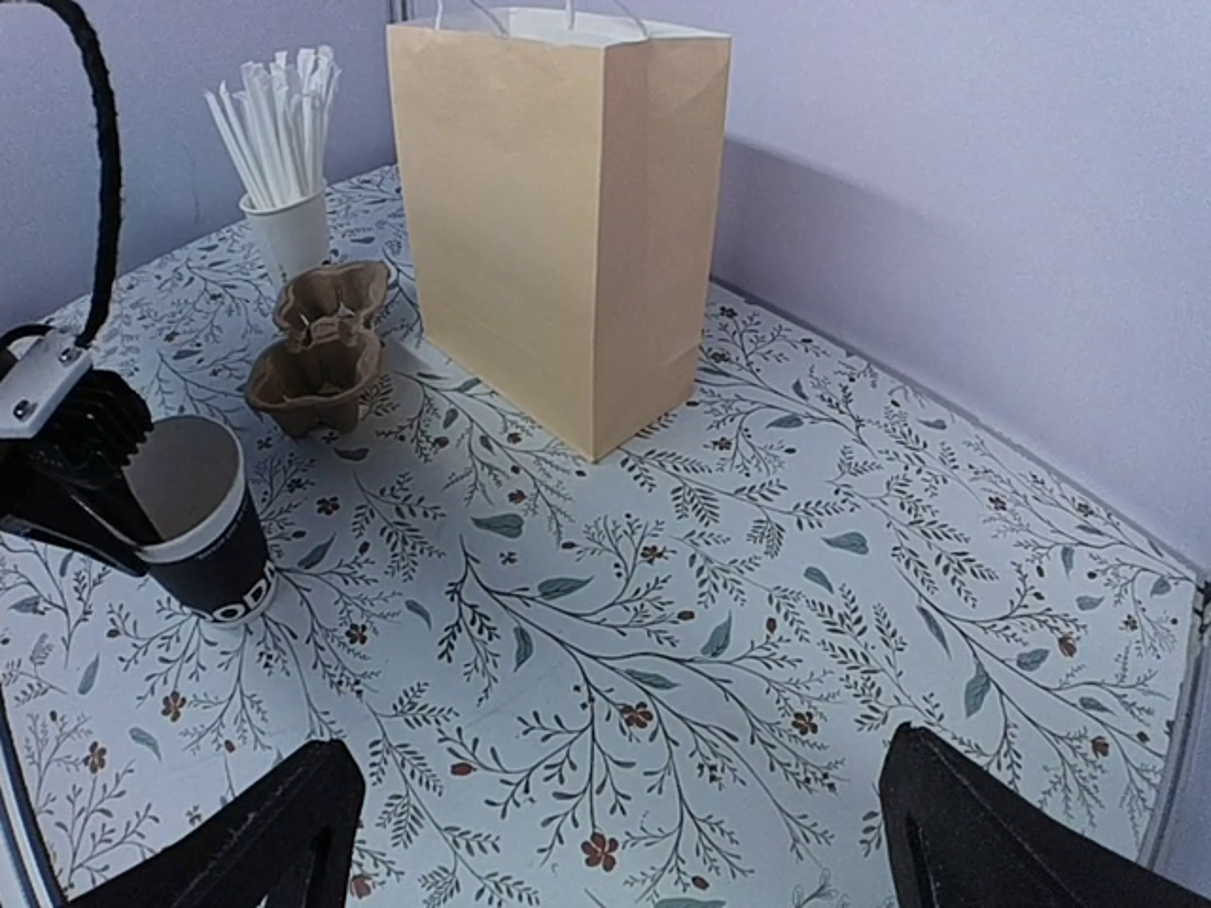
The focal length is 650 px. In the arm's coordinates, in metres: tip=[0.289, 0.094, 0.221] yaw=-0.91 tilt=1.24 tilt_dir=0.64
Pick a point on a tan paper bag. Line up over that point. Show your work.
Tan paper bag: pixel (561, 150)
Spot straight below the gripper: (588, 906)
Gap right in the image ≈ -0.022 m
Gap up in the image ≈ 0.299 m
Image right, in the arm's axes = (cos(yaw), sin(yaw)) = (cos(-0.91), sin(-0.91)) = (0.614, -0.790)
Image up, in the arm's axes = (-sin(yaw), cos(yaw)) = (0.790, 0.614)
Move = gap right × image right + gap up × image up = -0.022 × (0.614, -0.790) + 0.299 × (0.790, 0.614) = (0.223, 0.201) m
Goal = tip + move = (0.289, 0.094) + (0.223, 0.201) = (0.512, 0.295) m
Distance to move = √(0.223² + 0.201²) = 0.300 m
Lined up to begin with (within 0.02 m)? 0.300 ≥ 0.02, so no
